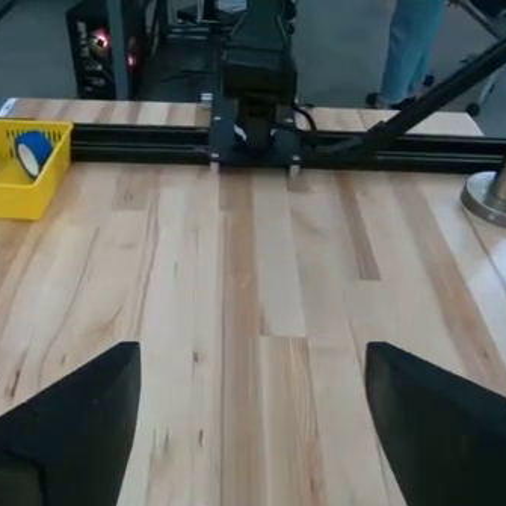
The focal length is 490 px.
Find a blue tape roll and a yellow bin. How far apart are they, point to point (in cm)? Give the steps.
Blue tape roll: at (35, 151), depth ≈ 60.0 cm
Yellow bin: at (8, 168), depth ≈ 64.8 cm
Difference across the image ≈ 5.4 cm
Depth difference = 64.8 - 60.0 = 4.8 cm
Total distance = √(difference across the image² + depth difference²) = √(5.4² + 4.8²) = 7.2 cm
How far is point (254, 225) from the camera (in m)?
0.578
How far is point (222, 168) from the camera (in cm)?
66.7
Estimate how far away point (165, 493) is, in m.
0.354
